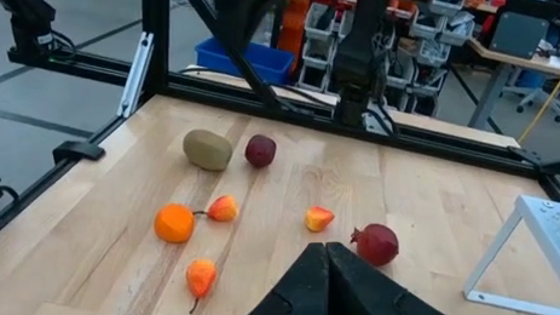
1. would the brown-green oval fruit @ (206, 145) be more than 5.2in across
no
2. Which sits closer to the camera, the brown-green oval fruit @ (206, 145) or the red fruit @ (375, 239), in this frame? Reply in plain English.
Between the red fruit @ (375, 239) and the brown-green oval fruit @ (206, 145), the nearer to the camera turns out to be the red fruit.
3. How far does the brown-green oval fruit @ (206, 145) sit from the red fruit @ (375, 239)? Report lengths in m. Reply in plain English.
A straight line from the red fruit @ (375, 239) to the brown-green oval fruit @ (206, 145) would be 0.258m long.
